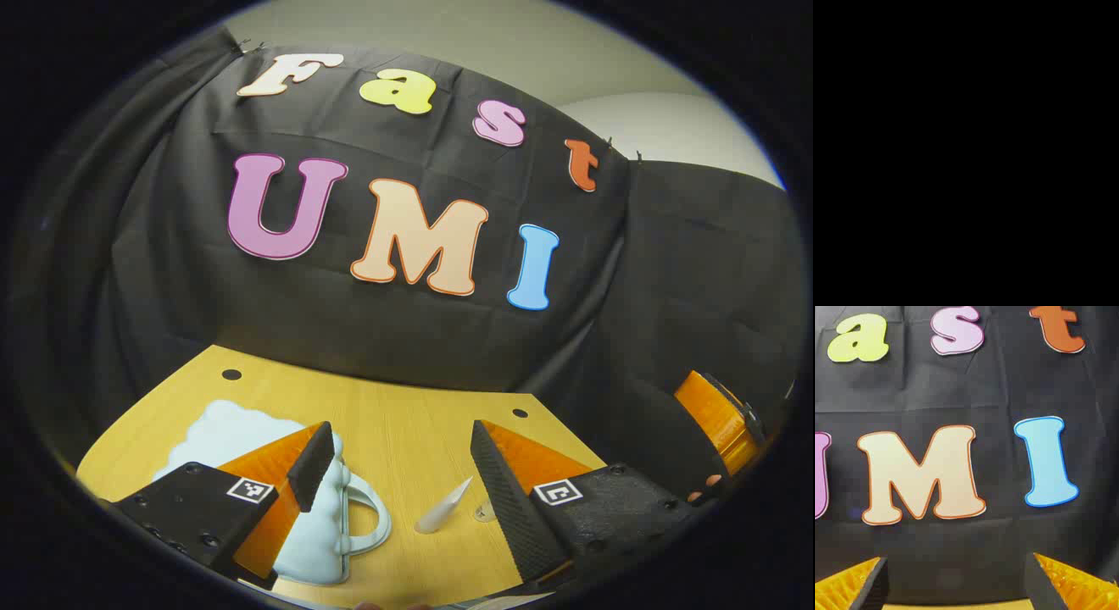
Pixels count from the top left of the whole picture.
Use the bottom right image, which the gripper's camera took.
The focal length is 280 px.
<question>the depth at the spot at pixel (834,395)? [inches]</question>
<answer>Looks like 33.3 in.</answer>
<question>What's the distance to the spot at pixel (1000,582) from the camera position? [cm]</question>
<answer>About 78.4 cm.</answer>
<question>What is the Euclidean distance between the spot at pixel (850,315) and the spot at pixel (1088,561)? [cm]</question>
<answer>My estimate is 139.4 cm.</answer>
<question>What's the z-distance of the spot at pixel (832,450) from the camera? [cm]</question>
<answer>Its depth is about 79.7 cm.</answer>
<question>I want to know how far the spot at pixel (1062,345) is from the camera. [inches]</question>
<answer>37.7 in or so.</answer>
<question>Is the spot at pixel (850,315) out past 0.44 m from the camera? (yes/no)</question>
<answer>Yes.</answer>
